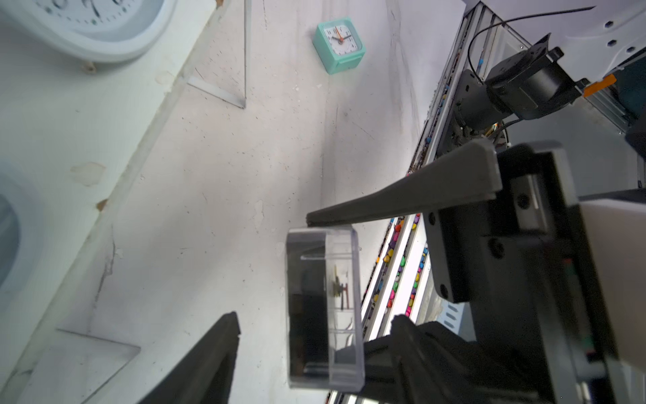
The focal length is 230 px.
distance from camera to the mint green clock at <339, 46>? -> The mint green clock at <339, 46> sits about 34.1 centimetres away.
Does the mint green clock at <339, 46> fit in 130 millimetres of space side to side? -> yes
